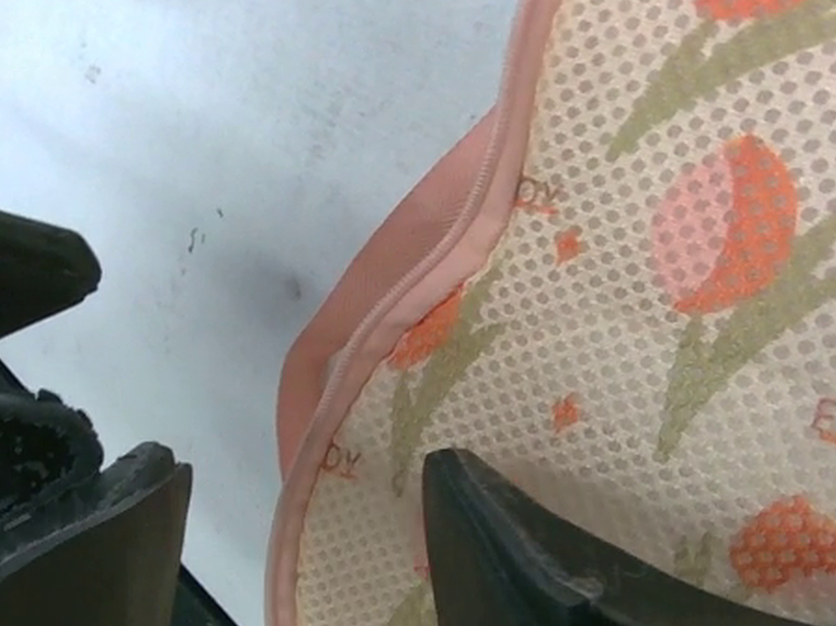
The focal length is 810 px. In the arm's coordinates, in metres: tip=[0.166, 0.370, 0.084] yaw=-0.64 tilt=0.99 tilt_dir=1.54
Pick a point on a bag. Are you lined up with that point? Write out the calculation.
Bag: pixel (732, 289)
Going straight down, the gripper lands at: (390, 437)
Offset right in the image ≈ 0.063 m
Offset up in the image ≈ 0.032 m
Image right, in the arm's axes = (cos(yaw), sin(yaw)) = (cos(-0.64), sin(-0.64)) = (0.802, -0.597)
Image up, in the arm's axes = (-sin(yaw), cos(yaw)) = (0.597, 0.802)
Move = offset right × image right + offset up × image up = 0.063 × (0.802, -0.597) + 0.032 × (0.597, 0.802) = (0.070, -0.012) m
Target = tip + move = (0.166, 0.370) + (0.070, -0.012) = (0.236, 0.358) m
Length of the move = √(0.070² + (-0.012)²) = 0.071 m
Lined up (within 0.02 m)? 0.071 ≥ 0.02, so no
